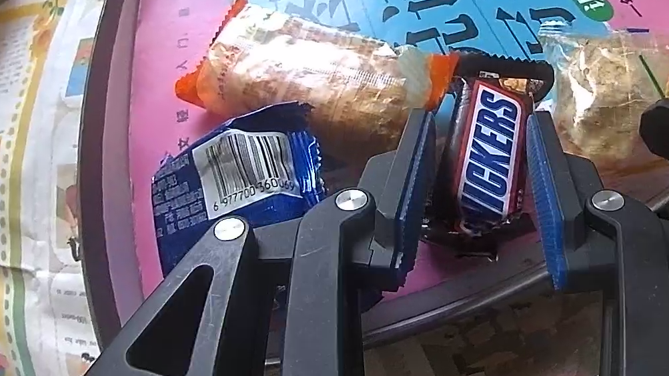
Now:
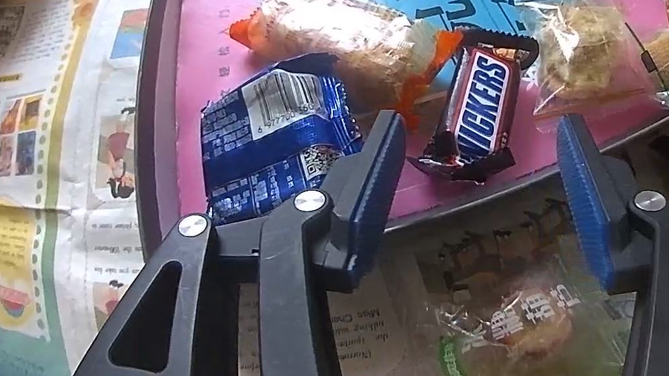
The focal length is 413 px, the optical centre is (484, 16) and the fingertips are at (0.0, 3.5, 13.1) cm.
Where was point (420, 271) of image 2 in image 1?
[426, 358]
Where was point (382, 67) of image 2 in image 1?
[372, 116]
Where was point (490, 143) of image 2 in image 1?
[503, 205]
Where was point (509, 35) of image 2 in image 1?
[518, 61]
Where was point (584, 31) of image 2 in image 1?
[606, 84]
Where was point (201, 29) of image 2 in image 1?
[157, 63]
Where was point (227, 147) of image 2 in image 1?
[181, 225]
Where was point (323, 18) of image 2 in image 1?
[287, 60]
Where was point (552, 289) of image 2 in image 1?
out of view
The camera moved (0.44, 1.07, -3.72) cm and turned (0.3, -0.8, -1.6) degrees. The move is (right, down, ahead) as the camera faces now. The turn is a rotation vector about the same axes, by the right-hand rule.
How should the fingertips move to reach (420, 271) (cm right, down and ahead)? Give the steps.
Same point in image 1: (426, 358)
Lens distortion: too large to triangulate
Depth ~ 13.4 cm
Right of the camera ~ -2.5 cm
Down from the camera ~ 9.7 cm
From the fingertips = (right, down, depth) - fingertips = (-2.5, 9.7, 13.4) - (0.0, 3.5, 13.1) = (-2.5, 6.2, 0.3) cm
Would the fingertips close on that exact spot? no
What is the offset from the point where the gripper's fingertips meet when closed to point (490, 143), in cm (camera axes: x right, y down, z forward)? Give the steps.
Same point in image 1: (503, 205)
Lens distortion: too large to triangulate
Depth ~ 14.9 cm
Right of the camera ~ 0.2 cm
Down from the camera ~ 4.8 cm
From the fingertips = (right, down, depth) - fingertips = (0.2, 4.8, 14.9) - (0.0, 3.5, 13.1) = (0.2, 1.3, 1.8) cm
Would the fingertips close on that exact spot? maybe
